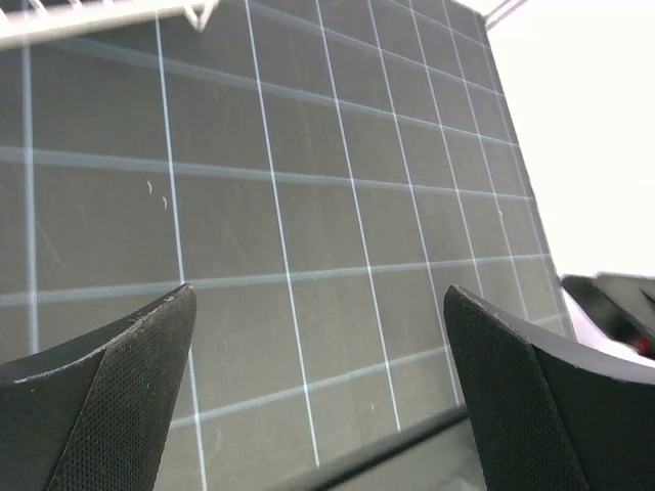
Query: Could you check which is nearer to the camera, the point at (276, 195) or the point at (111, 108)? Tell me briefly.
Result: Going with the point at (111, 108).
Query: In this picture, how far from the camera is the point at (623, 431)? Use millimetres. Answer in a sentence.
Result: It's roughly 62 mm from the lens.
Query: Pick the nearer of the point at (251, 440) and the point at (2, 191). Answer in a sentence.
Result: The point at (2, 191) is closer to the camera.
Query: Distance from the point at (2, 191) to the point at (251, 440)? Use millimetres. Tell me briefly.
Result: Best guess: 268 mm.
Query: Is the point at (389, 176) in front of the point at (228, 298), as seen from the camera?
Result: Nope.
